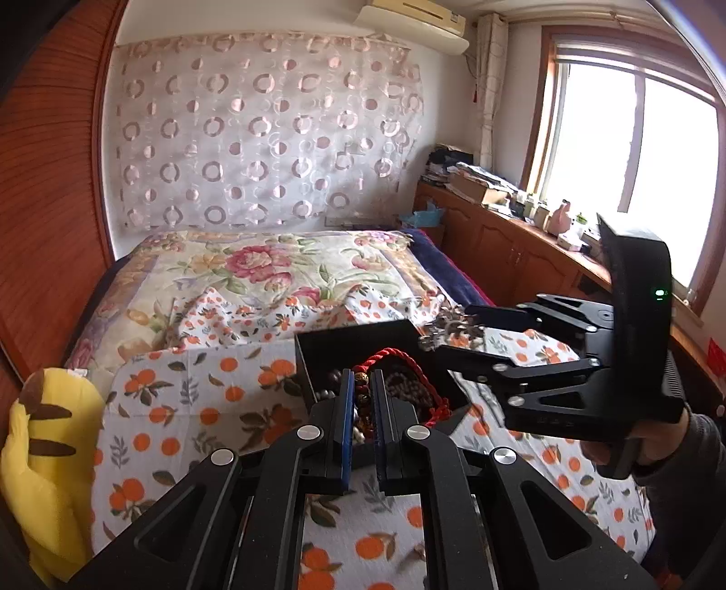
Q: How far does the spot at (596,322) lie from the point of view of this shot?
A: about 14.9 cm
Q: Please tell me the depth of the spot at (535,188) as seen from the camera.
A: about 162.2 cm
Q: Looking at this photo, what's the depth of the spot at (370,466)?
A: about 21.9 cm
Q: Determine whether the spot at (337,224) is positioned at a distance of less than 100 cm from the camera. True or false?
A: false
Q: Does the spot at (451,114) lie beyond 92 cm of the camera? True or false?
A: true
